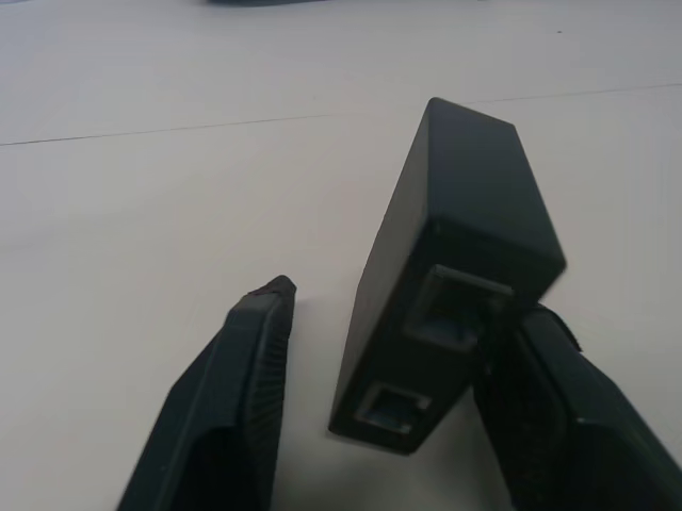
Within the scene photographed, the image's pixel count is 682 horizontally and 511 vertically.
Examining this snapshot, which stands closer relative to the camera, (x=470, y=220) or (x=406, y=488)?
(x=470, y=220)

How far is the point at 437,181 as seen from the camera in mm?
65

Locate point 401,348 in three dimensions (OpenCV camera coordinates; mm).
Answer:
(9, 15, 68)

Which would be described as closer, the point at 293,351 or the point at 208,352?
the point at 208,352

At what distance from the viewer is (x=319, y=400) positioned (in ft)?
0.296

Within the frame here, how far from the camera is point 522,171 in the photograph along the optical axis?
7.6 centimetres

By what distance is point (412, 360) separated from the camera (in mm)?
69

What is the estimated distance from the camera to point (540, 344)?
69 mm

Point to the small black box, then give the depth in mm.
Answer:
(448, 246), 59 mm

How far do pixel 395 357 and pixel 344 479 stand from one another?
0.031 metres

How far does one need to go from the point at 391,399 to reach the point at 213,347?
0.106 ft

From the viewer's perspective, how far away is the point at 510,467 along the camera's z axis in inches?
2.70

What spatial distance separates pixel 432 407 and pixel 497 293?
26 mm

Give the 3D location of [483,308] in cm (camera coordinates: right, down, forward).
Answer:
(2.1, 0.8, 6.2)

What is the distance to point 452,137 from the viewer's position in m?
0.078

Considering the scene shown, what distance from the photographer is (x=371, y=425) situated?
80 mm
